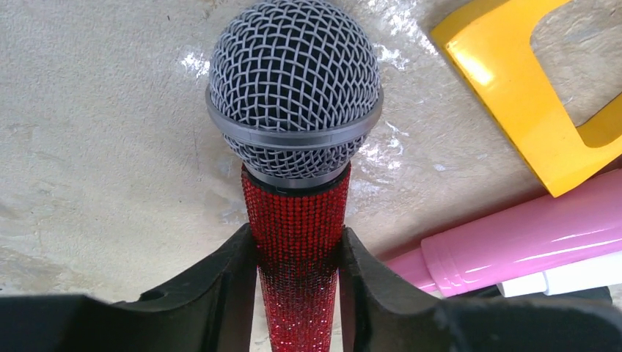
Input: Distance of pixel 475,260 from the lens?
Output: Roughly 15.0 cm
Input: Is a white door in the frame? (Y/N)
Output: N
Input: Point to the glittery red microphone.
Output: 293,88
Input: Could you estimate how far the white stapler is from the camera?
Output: I don't see any white stapler in this image.
